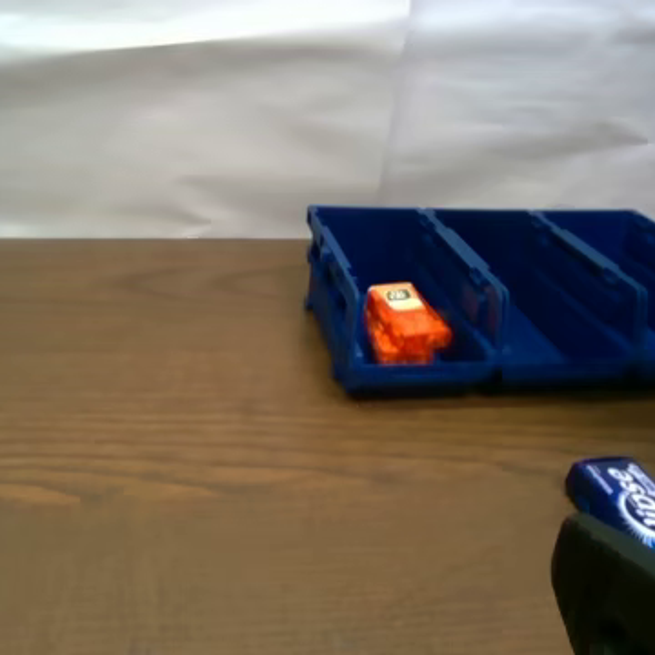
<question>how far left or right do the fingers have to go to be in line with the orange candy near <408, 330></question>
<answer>8.3 cm to the right</answer>
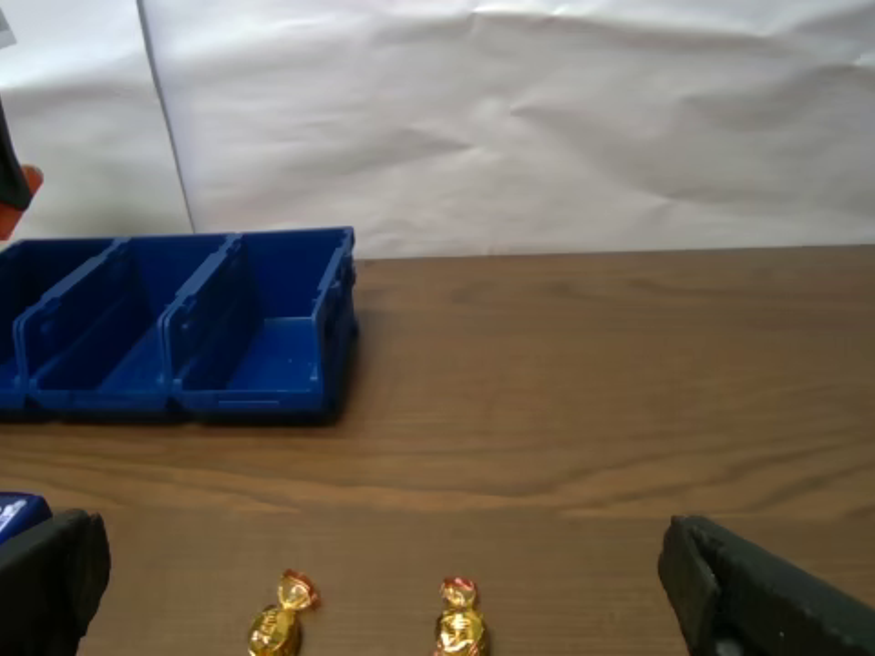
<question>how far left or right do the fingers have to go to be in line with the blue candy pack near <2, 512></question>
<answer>20.6 cm to the left</answer>
